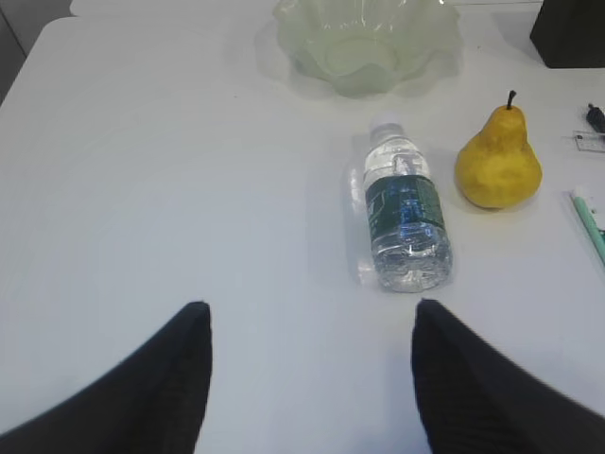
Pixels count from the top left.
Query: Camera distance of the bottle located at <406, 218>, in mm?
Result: about 358 mm
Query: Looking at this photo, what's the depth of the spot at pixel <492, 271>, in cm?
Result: about 39.3 cm
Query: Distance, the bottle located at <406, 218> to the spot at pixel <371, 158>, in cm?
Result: about 8.2 cm
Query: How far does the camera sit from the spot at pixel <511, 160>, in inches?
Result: about 15.5 in
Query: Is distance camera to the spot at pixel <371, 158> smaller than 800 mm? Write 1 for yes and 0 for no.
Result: 1
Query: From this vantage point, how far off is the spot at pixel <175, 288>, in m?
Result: about 0.389 m
